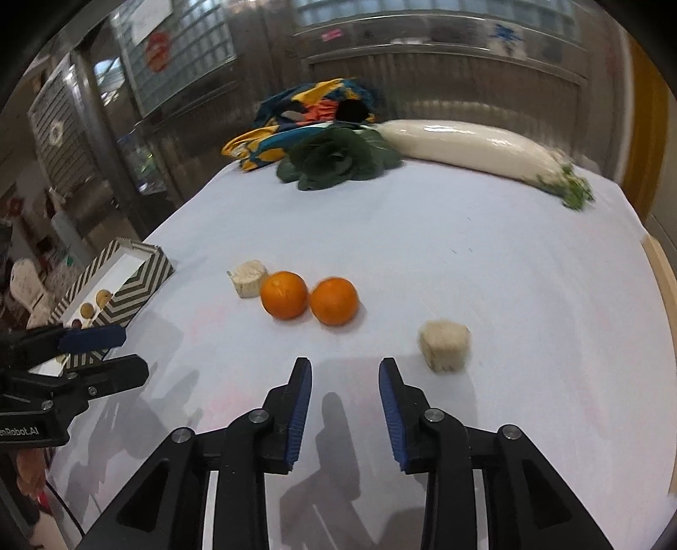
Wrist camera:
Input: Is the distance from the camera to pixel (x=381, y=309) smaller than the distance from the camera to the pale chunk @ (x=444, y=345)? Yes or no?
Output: No
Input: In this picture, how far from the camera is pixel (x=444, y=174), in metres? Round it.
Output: 0.30 m
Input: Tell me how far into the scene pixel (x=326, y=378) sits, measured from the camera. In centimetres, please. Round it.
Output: 15 cm
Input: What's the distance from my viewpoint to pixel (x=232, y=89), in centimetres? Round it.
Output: 52 cm
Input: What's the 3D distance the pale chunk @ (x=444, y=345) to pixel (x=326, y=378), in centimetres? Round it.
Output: 7 cm
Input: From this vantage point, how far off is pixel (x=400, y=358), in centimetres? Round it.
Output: 15 cm
